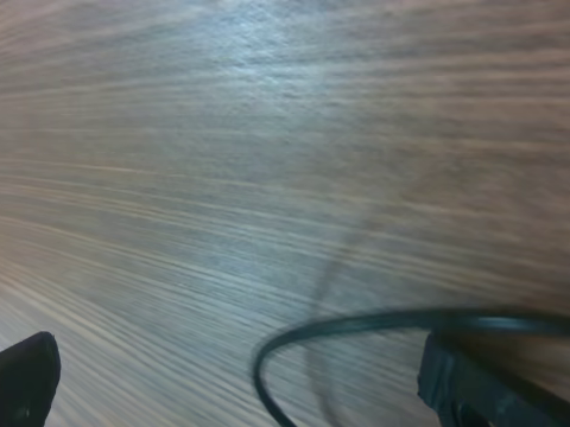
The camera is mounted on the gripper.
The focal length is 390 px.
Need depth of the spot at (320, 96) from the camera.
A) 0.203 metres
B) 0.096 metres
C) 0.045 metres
B
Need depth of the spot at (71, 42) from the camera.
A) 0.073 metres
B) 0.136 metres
B
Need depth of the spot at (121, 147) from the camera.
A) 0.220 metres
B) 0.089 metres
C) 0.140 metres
C
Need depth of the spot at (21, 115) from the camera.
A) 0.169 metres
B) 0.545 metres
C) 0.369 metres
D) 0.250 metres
A
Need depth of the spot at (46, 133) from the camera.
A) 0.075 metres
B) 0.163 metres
B
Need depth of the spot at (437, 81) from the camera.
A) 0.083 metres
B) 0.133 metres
A
